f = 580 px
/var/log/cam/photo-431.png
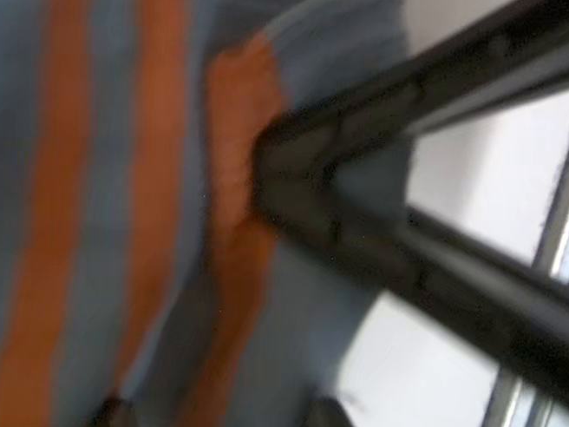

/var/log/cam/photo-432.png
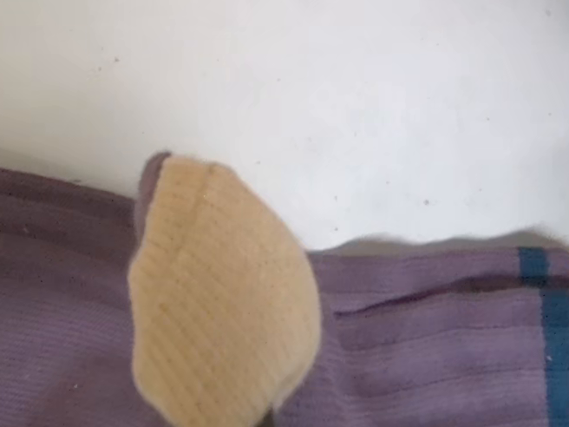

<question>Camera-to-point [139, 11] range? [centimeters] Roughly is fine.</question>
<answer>22</answer>
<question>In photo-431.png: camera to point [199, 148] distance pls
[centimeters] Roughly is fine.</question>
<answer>10</answer>
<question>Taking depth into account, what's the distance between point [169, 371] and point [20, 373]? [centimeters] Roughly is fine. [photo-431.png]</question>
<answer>3</answer>
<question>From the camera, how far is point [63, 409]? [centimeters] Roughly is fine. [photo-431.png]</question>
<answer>10</answer>
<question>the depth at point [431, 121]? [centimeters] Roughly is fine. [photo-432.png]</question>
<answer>24</answer>
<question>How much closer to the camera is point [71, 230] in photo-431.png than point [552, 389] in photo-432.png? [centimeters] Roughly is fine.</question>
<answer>13</answer>
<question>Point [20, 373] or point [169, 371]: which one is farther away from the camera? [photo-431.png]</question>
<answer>point [169, 371]</answer>
